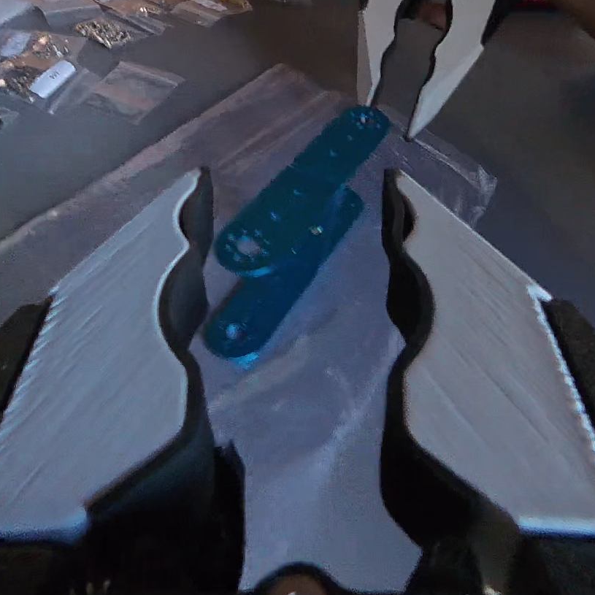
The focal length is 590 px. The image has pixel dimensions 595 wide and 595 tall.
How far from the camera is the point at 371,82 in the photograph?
1.048ft

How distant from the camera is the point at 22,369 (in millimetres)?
82

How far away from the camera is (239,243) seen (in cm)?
21.0

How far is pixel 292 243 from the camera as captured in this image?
213mm

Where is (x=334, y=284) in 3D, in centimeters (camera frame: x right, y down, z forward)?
(1.8, -1.0, 27.9)

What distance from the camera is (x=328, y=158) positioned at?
24.8 centimetres

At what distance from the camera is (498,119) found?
396 millimetres

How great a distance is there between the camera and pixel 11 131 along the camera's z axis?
31.2 centimetres

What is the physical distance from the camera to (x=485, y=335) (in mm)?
87

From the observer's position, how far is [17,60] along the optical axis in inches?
13.71
